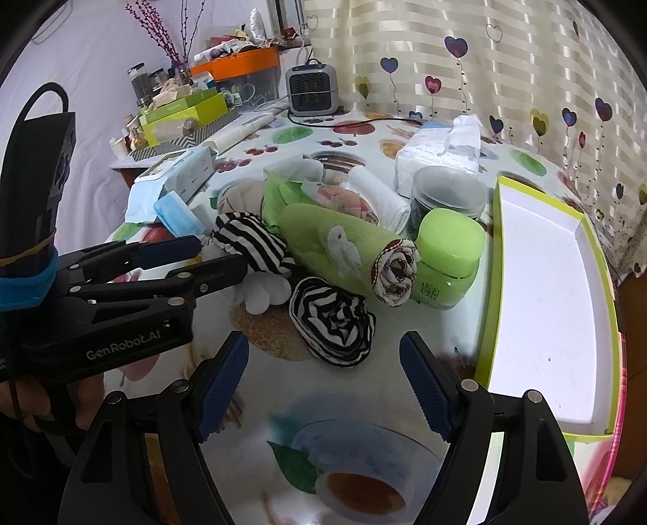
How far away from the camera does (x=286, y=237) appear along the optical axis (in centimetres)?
19.4

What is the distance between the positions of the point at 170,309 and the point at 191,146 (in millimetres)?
619

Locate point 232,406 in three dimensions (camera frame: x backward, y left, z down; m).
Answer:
(-0.149, 0.064, 0.096)

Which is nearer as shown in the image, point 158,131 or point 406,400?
point 406,400

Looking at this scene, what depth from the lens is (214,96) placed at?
1.811 ft

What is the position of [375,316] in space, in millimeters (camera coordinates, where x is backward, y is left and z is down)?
(-185, -41, 34)

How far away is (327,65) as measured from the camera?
420mm

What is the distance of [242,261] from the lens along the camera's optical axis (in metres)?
0.148

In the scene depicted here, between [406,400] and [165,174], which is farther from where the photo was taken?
[165,174]

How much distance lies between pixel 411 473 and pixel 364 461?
0.032 m

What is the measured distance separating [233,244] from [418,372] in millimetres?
142

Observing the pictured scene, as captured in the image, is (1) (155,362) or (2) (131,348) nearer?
(2) (131,348)

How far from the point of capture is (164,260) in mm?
162

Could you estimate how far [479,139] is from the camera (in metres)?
0.191

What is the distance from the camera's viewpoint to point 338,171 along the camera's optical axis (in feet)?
1.060

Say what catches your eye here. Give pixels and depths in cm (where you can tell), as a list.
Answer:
- lime-edged white cardboard tray [546, 315]
- green plastic cream jar [447, 258]: 14.3 cm

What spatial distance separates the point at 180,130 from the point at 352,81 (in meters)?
0.488

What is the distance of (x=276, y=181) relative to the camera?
8.92 inches
